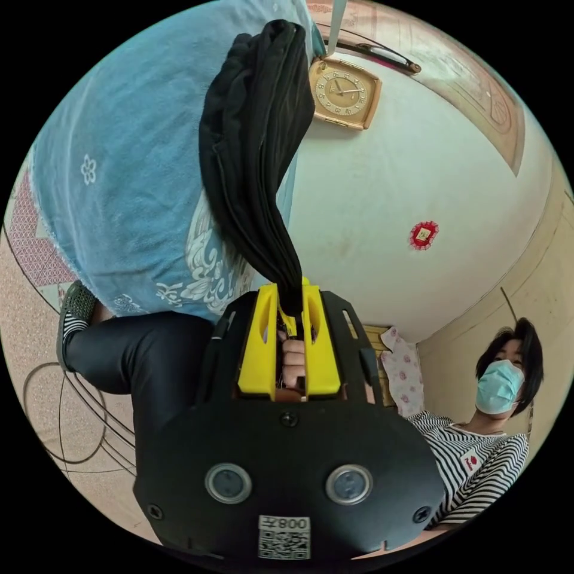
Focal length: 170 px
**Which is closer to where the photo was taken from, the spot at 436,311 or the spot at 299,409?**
the spot at 299,409

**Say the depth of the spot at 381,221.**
approximately 107.7 cm

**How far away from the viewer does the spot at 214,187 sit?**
approximately 11.6 cm

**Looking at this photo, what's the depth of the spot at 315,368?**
approximately 6.9 cm

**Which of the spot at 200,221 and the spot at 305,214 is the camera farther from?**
the spot at 305,214

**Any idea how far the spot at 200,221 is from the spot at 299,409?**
approximately 15.8 cm

